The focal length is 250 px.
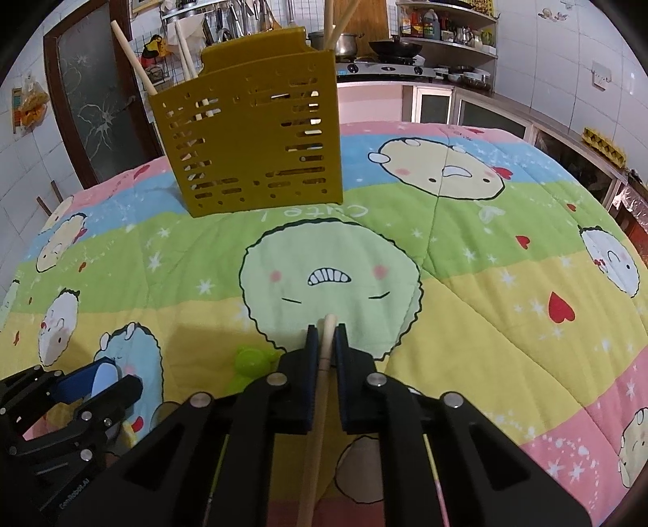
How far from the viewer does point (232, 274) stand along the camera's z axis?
159 mm

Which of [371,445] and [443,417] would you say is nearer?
[443,417]

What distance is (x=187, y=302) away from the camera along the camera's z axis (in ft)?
0.48

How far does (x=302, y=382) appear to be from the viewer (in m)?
0.08

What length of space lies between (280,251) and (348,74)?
1141 millimetres

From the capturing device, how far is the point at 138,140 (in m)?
1.06

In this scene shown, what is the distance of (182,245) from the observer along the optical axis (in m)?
0.19

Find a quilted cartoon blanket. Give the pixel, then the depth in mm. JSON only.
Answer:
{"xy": [466, 251], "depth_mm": 156}

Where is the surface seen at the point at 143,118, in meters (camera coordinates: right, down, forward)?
(-1.065, -0.865, 0.980)

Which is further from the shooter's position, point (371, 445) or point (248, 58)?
point (248, 58)

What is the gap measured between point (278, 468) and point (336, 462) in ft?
0.09

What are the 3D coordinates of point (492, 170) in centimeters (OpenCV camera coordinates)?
(19.6, -11.3, 22.9)

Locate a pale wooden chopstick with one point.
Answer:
(320,389)

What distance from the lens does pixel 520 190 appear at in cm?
20.0

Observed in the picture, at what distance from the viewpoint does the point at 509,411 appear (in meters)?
0.08

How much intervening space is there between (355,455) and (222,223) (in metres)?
0.19

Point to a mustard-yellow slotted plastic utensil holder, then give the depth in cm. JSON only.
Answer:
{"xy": [251, 146], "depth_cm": 17.4}

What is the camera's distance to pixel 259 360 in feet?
0.37

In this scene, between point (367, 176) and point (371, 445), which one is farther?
point (367, 176)

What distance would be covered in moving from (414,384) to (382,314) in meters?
0.04
